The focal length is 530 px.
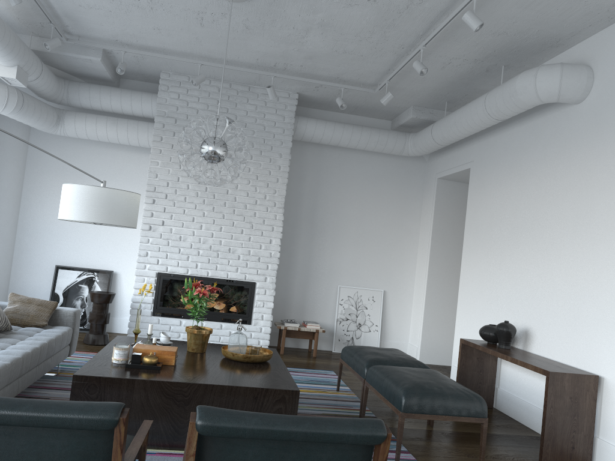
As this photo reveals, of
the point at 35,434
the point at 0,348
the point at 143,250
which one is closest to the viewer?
the point at 35,434

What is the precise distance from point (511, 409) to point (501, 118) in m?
2.64

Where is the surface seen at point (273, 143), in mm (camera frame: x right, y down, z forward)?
(-415, -1061, 6514)

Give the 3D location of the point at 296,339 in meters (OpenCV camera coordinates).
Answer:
(-0.14, 1.45, 7.07)

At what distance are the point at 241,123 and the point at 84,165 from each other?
81.6 inches

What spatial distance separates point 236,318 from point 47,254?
8.18 ft

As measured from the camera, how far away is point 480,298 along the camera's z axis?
5.54 metres

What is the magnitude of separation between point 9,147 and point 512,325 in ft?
19.3

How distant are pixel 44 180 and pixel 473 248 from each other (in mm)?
5208

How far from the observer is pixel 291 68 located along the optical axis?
5.78 metres

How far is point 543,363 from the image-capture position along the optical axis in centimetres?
397

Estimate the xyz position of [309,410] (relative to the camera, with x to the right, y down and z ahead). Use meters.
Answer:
(0.02, 1.42, 4.19)

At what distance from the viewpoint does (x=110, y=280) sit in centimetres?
665

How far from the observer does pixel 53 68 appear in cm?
623

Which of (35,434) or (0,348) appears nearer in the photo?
(35,434)

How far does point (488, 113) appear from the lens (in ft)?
16.4

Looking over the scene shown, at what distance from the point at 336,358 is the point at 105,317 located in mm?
2786

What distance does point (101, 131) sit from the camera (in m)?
6.30

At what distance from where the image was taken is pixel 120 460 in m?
1.63

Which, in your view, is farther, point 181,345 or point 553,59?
point 553,59

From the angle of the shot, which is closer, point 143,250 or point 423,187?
point 143,250

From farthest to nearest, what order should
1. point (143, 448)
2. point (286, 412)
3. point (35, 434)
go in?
point (286, 412) > point (143, 448) > point (35, 434)

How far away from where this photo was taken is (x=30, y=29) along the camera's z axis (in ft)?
18.0
